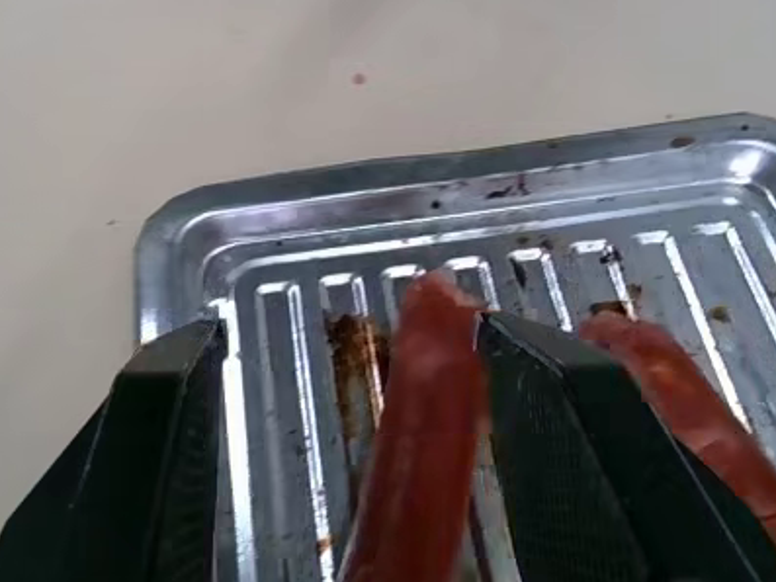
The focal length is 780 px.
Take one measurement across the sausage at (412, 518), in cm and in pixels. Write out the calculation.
Physical size ≈ 1.6 cm
Edge pixels: (360, 508), (464, 529)
Size in pixels = √((464 − 360)² + (529 − 508)²) = 106 px
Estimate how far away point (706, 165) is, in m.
0.16
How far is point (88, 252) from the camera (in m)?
0.16
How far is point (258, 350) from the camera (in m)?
0.15
